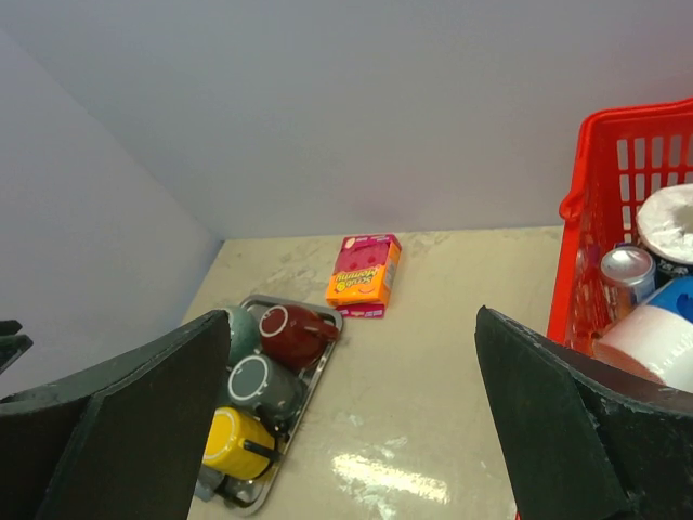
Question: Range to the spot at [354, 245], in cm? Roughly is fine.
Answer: Looks like 79 cm.

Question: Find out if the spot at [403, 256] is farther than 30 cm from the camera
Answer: Yes

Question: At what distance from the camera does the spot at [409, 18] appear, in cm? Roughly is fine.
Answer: The depth is 48 cm.

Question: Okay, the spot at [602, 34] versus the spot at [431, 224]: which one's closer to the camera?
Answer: Should be the spot at [602, 34].

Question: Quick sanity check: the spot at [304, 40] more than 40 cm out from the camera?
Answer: Yes

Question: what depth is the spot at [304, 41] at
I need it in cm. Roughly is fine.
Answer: Roughly 55 cm.

